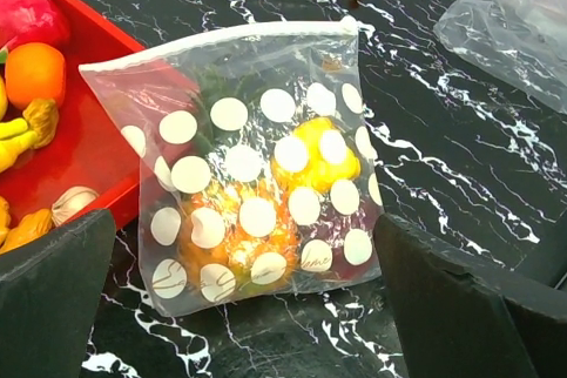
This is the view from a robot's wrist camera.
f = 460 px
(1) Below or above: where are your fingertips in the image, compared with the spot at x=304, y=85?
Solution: Below.
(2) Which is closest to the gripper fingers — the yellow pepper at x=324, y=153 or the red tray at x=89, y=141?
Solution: The yellow pepper.
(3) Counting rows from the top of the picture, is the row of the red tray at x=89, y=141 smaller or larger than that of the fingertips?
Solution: Smaller.
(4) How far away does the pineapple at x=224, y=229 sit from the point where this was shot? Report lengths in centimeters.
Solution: 33.2 centimeters.
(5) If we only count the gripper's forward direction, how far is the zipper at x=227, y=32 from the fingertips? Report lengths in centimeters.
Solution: 27.4 centimeters.
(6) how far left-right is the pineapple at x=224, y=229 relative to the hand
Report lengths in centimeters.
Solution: 1.7 centimeters left.
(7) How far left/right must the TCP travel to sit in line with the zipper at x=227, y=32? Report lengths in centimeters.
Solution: 2.0 centimeters left.
